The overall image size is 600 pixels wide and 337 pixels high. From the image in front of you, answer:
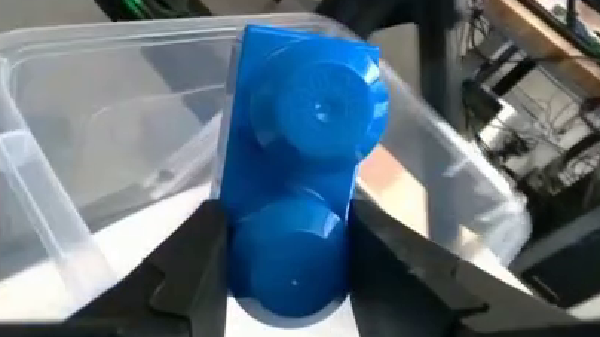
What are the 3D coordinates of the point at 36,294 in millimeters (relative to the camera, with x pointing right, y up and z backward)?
(-151, -73, -261)

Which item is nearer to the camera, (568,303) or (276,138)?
(276,138)

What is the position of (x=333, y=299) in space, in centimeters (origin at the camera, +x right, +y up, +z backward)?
(0.6, -2.6, -10.0)

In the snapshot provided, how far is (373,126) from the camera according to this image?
97mm

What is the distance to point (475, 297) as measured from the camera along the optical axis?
6.9cm

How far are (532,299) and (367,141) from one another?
40 mm

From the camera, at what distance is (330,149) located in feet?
0.315

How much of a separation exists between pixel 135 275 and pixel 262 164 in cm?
4.1

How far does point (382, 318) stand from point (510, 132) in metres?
2.430

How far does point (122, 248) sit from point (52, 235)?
176 millimetres

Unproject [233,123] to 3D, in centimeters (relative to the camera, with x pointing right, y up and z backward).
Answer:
(-1.4, 1.0, -10.2)

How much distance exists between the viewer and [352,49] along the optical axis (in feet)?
0.322

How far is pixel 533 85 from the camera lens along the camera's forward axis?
2.607 meters

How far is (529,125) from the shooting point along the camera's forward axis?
2383mm

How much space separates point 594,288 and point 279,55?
168.7cm

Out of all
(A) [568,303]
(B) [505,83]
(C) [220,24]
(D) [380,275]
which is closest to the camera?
(D) [380,275]

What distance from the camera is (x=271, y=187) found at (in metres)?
0.102

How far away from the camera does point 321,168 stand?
10.0cm

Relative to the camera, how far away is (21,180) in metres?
0.139

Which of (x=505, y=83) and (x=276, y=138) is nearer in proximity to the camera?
(x=276, y=138)

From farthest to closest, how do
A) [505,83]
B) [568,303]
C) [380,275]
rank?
[505,83], [568,303], [380,275]

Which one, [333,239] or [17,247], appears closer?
[333,239]

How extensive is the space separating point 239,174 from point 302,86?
0.076 ft
